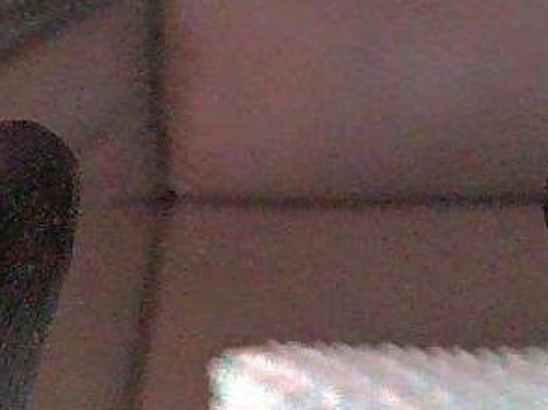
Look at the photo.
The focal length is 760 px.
How far off is the point at (127,19) from whoever took this picture? (in meters) A rough figure will do. 0.61 meters
How much distance separates the camera from the point at (43,230)? (in meters) A rough figure will do. 0.09 meters
camera to the point at (188,249) distance pls
(in meters) A rough figure will do. 0.60 meters
Tell me: the point at (192,266) or the point at (51,295), which is nearer the camera? The point at (51,295)
How far do you reckon the point at (51,295) is from the point at (207,307)? (in meters) A rough figure will do. 0.46 meters
How far away from the viewer does the point at (207,307) sit? (in meters) A rough figure will do. 0.55 meters
Let me know the depth of the point at (214,60). (in meters) A rough figure will do. 0.61 meters
